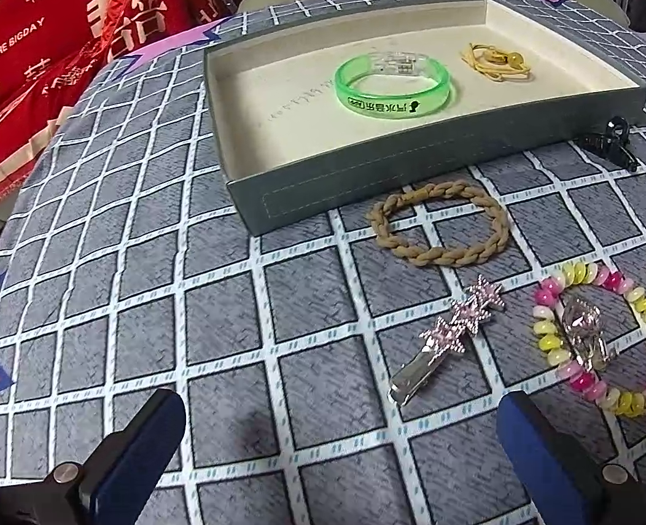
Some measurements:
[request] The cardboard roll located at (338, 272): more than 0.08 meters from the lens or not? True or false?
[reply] can't see any cardboard roll
[request] Tell me the distance between the camera and the point at (250, 329). (in metres) Round it.
[reply] approximately 0.15 meters
[request] What's the z-distance of the grey tray located at (416, 166) from the camera, in metres? Round it.
[reply] approximately 0.17 meters
[request] Locate a pink star clip and estimate the distance from the camera (metres).
[reply] (450, 341), 0.12 meters
